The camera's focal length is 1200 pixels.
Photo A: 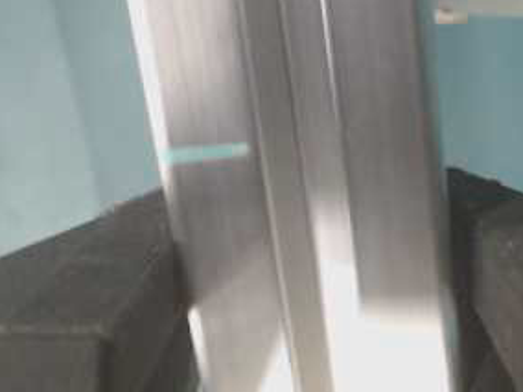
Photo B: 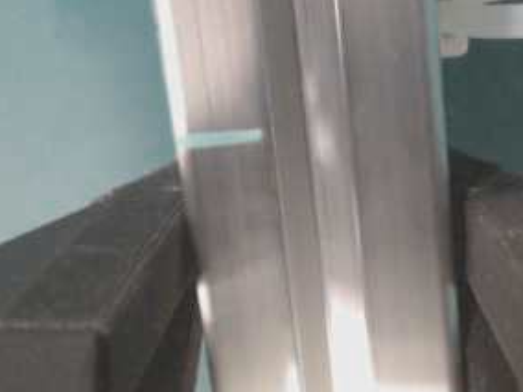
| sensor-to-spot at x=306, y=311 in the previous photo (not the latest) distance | 0.129 meters. |
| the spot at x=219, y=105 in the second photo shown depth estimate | 0.125 meters. |
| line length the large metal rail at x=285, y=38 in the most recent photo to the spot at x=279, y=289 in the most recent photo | 0.028 meters. |
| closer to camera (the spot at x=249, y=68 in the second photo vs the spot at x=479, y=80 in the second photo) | The spot at x=249, y=68 in the second photo. |
